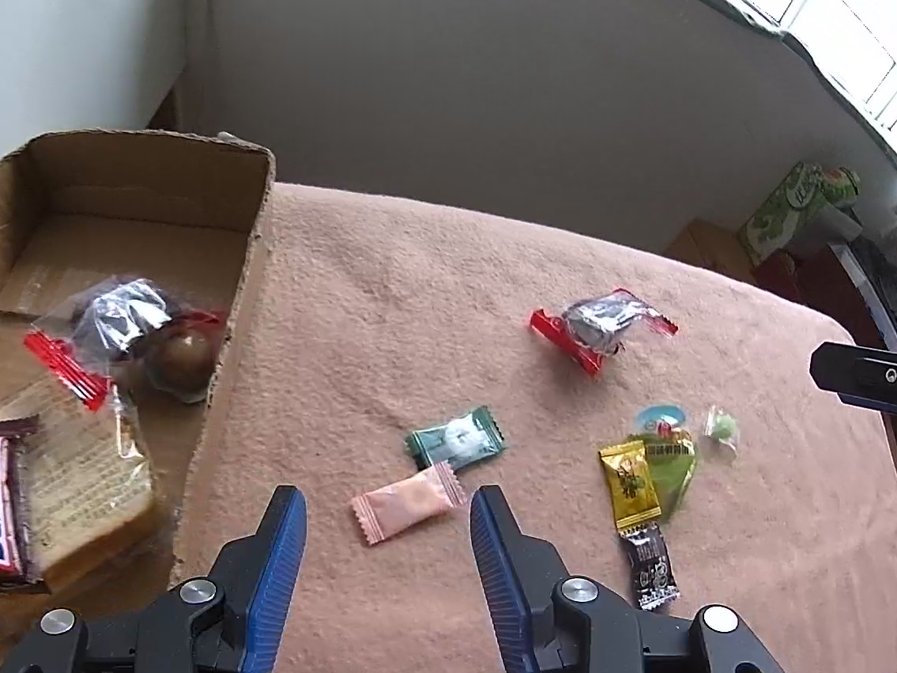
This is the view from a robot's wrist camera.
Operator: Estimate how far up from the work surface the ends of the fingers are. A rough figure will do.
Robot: 81 mm
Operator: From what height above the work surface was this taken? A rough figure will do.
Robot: 210 mm
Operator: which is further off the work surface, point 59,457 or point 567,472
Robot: point 59,457
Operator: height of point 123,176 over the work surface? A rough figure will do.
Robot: 34 mm
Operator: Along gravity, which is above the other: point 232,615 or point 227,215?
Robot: point 232,615
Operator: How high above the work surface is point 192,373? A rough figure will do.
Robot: 16 mm
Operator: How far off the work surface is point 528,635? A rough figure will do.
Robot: 134 mm
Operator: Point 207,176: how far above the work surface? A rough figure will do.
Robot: 41 mm
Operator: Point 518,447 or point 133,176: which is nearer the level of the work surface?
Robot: point 518,447
